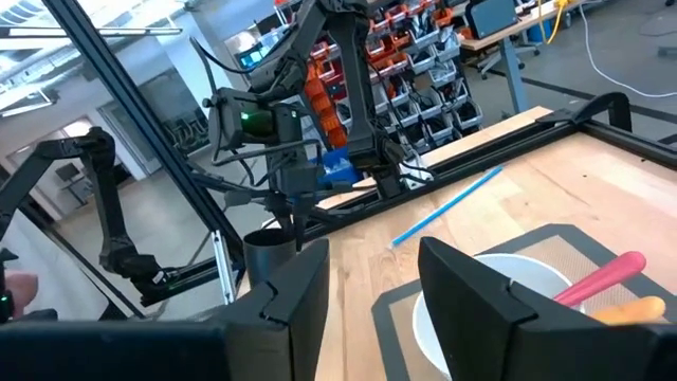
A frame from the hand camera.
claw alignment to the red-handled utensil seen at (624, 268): right by 21 cm, down by 9 cm
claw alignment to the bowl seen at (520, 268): right by 18 cm, down by 14 cm
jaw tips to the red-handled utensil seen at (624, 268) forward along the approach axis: 13 cm
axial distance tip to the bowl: 21 cm
